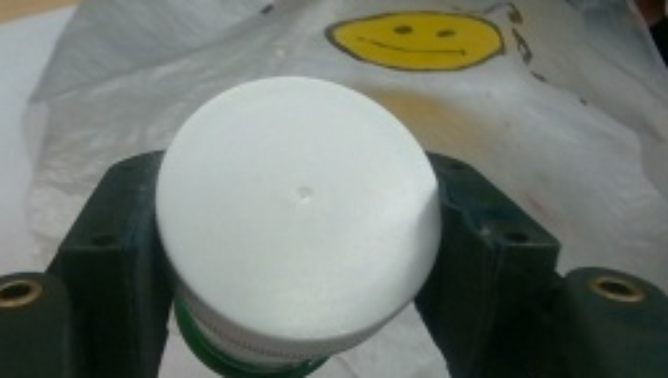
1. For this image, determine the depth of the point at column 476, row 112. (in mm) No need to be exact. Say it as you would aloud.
four hundred thirty-eight millimetres
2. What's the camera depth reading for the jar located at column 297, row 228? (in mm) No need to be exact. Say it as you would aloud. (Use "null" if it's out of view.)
ninety-two millimetres
